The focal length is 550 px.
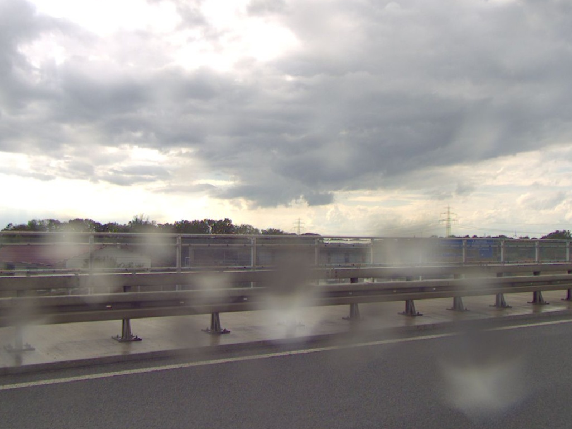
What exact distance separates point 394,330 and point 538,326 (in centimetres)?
250

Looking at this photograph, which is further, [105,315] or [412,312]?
[412,312]

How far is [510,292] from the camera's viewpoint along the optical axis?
44.2 ft

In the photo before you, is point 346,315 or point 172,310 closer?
point 172,310

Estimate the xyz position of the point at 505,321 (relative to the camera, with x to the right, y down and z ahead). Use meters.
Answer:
(3.58, 1.70, 9.65)

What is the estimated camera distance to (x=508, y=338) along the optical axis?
26.9 ft

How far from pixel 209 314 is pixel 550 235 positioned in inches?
601

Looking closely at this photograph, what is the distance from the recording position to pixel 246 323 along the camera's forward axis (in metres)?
7.92

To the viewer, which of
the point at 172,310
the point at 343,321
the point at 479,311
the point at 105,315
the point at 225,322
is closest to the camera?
the point at 105,315

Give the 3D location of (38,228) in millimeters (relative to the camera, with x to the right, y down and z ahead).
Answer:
(-4305, 232, 9074)

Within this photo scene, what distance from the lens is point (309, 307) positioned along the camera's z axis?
9788 mm

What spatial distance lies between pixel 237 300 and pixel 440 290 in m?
4.25

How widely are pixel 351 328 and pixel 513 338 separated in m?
2.23

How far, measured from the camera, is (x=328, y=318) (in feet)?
28.4

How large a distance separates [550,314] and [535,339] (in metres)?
2.72

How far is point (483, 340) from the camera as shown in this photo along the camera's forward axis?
7.98m

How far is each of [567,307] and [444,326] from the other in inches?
159

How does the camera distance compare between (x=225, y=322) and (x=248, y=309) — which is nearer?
(x=225, y=322)

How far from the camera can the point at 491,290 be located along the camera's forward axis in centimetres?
1178

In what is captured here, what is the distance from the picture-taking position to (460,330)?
878 centimetres

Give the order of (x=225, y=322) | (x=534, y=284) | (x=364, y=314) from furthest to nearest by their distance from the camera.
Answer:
1. (x=534, y=284)
2. (x=364, y=314)
3. (x=225, y=322)

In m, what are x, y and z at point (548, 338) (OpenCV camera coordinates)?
(3.63, 1.69, 8.28)

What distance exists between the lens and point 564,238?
19797mm
